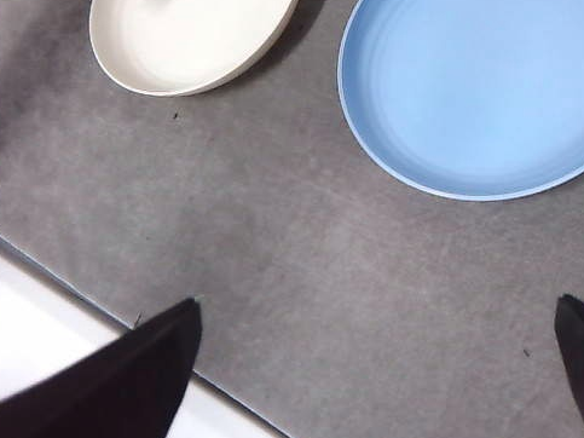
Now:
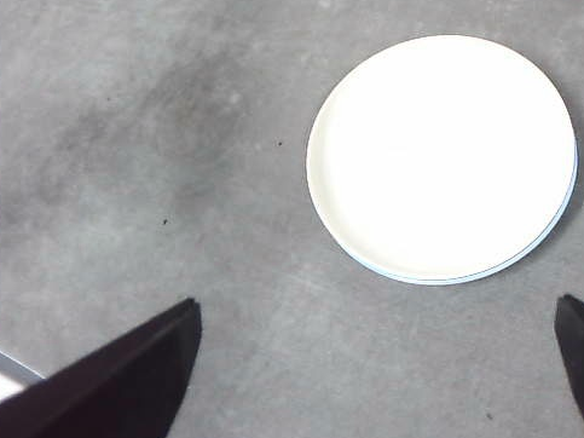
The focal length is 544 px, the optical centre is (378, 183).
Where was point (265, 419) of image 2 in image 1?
[278, 334]
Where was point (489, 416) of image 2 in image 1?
[525, 352]
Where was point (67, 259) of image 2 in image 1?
[76, 153]
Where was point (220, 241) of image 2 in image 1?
[234, 140]
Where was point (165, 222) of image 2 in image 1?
[175, 115]
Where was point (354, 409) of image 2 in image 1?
[374, 332]
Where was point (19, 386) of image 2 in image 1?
[34, 283]
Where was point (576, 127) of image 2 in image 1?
out of view
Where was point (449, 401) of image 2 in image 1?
[480, 331]
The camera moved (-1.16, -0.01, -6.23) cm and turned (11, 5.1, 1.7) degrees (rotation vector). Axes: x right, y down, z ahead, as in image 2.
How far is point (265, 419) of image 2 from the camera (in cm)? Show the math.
Same point in image 1: (278, 334)
Lens distortion: small
With the camera's turn undone = (278, 334) rotated by (-11, -5.1, -1.7) degrees = (224, 463)
Disparity in y = 463 - 419 = 44 px
Pixels from centre = 463 - 183 = 280 px
Depth = (focal length × move down - pixels from centre × move ahead) / disparity = (544 × (-0.01) - 280 × (-6.23)) / 44 = (-5.44 - (-1744.4)) / 44 = 1738.96 / 44 = 39.5 cm
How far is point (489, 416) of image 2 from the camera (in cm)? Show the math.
Same point in image 1: (525, 352)
Lens distortion: small
With the camera's turn undone = (525, 352) rotated by (-11, -5.1, -1.7) degrees = (491, 466)
Disparity in y = 466 - 416 = 50 px
Pixels from centre = 466 - 183 = 283 px
Depth = (focal length × move down - pixels from centre × move ahead) / disparity = (544 × (-0.01) - 283 × (-6.23)) / 50 = (-5.44 - (-1763.09)) / 50 = 1757.65 / 50 = 35.2 cm
